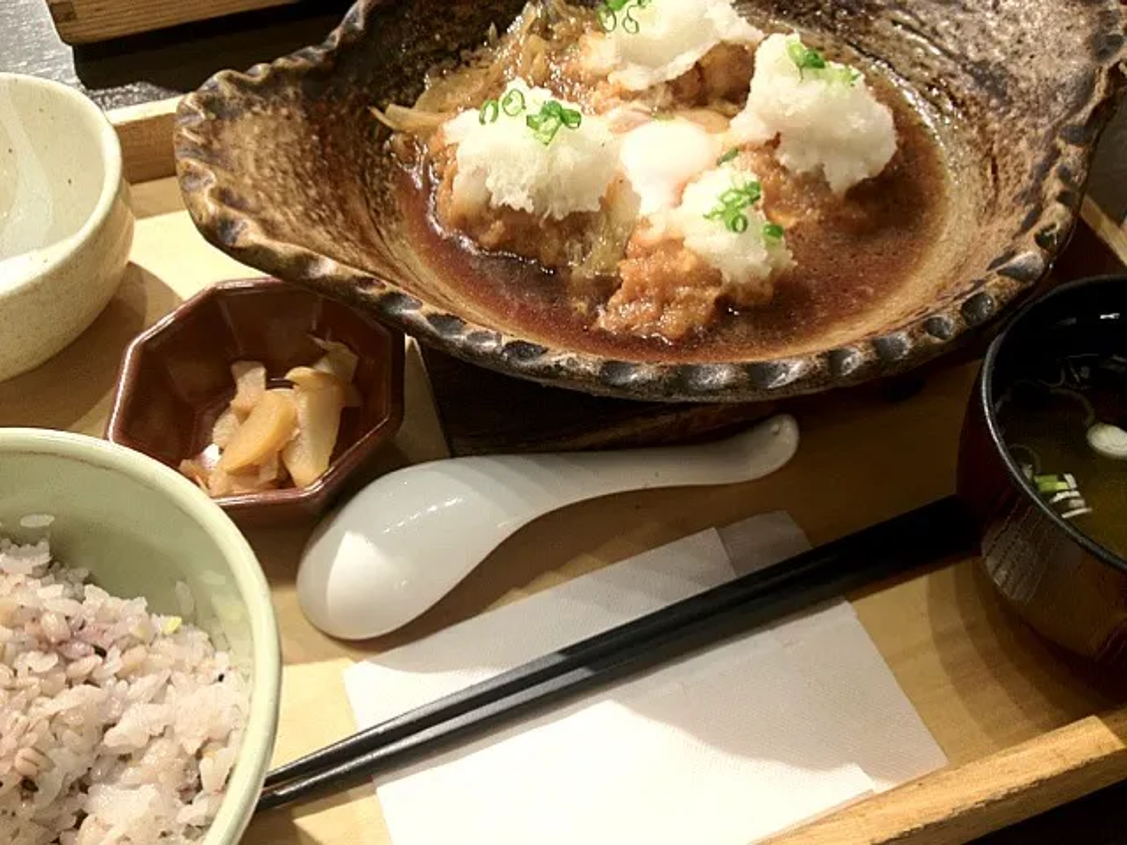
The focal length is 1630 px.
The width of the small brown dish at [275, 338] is 8.1cm.
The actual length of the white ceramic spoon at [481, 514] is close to 14.1cm.
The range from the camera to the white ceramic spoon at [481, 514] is 44.4cm.
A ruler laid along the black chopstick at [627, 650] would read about 20.0cm.
